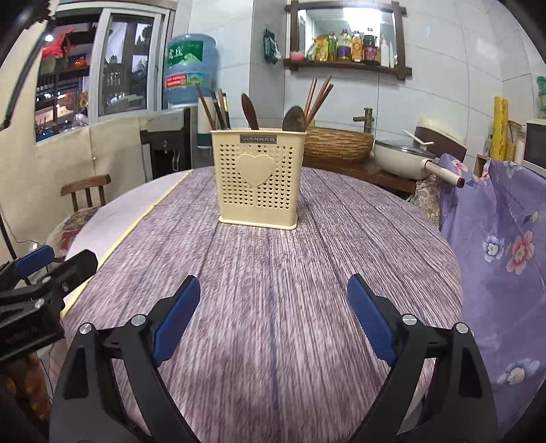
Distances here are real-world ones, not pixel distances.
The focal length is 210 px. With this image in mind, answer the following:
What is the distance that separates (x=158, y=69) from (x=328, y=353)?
141.8 cm

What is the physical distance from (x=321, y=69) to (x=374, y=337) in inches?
54.50

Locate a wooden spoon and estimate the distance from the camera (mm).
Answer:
[294, 119], 285 mm

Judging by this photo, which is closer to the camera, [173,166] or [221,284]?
[221,284]

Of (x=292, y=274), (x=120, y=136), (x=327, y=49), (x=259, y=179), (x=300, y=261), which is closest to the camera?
(x=292, y=274)

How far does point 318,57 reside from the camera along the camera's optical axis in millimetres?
920

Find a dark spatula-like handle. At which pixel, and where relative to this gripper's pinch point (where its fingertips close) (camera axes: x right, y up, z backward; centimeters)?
[250,112], offset (-3.3, 18.6, -13.4)

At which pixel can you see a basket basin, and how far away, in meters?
(336, 144), 0.803 meters

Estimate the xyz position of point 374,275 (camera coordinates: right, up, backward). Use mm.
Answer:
(130, -72, -243)

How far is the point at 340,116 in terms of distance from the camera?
1.10 metres

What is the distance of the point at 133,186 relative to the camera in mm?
949

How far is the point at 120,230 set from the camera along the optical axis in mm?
314

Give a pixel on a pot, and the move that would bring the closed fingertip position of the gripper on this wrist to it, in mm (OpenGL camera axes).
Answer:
[406, 160], offset (497, 261, -522)

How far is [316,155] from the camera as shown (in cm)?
87.8

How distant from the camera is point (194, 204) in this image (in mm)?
418

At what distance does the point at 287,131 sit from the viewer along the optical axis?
0.27 m

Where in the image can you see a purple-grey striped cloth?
[273, 273]

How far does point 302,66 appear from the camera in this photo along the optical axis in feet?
3.42

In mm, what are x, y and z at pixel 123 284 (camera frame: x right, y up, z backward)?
(-187, -80, -204)

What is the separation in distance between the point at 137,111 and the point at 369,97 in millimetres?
1320

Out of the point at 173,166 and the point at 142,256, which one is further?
the point at 173,166

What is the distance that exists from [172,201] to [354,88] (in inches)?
45.53

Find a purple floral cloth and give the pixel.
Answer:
[495, 238]
